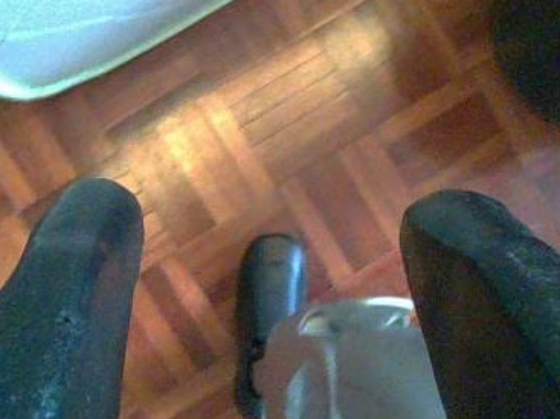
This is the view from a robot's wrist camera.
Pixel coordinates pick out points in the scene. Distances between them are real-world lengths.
Prompt: Tell me how far it is between point <348, 282> and point <238, 357>. No need to be exact. Use a full sentence.
Response: The straight-line distance between point <348, 282> and point <238, 357> is 14cm.

Prompt: In the actual world, point <394, 52> is how far from point <92, 136>? No need to be exact. Use a full sentence.
Response: The distance from point <394, 52> to point <92, 136> is 33cm.

Prompt: How far does point <394, 52> lie from the point of view of this shot? No need to be exact. Use a full sentence.
Response: The picture puts point <394, 52> at a depth of 67cm.

Prompt: What's the straight distance from point <318, 101> over to point <28, 275>? No need to be exact. Use a full sentence.
Response: The real-world distance between point <318, 101> and point <28, 275> is approximately 60cm.

Prompt: What's the camera depth reading for point <318, 101>? No need to be exact. Use a full sentence.
Response: The scene depth at point <318, 101> is 66cm.

Prompt: Identify whichever of point <28, 275> and point <92, 136> lies farther from the camera. Use a full sentence.
Response: In this photo, of point <28, 275> and point <92, 136>, the more distant one is point <92, 136>.

